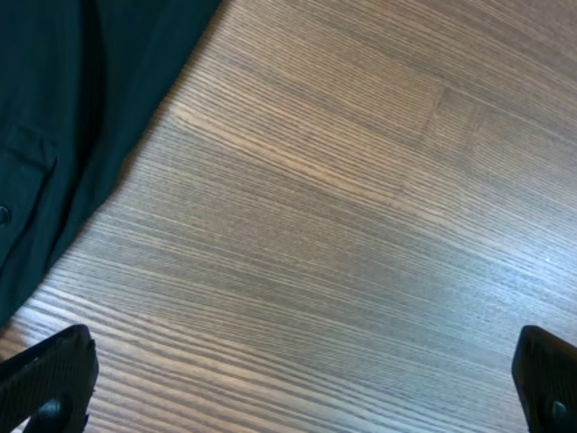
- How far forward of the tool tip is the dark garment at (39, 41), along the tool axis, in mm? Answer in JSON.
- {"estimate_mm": 179}
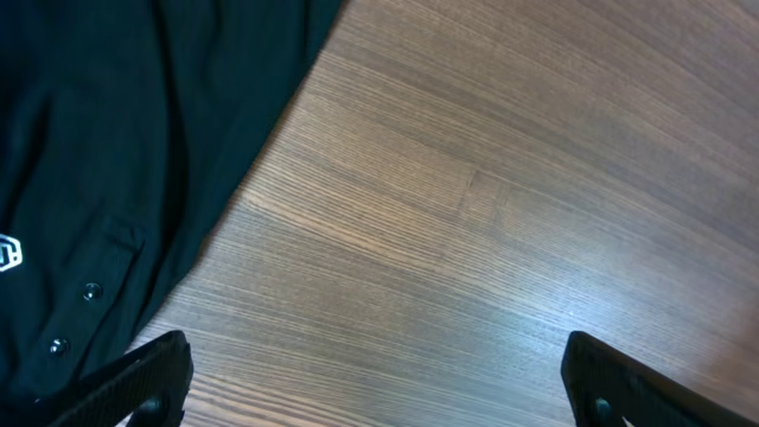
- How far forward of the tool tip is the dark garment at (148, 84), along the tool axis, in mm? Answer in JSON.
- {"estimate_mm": 194}
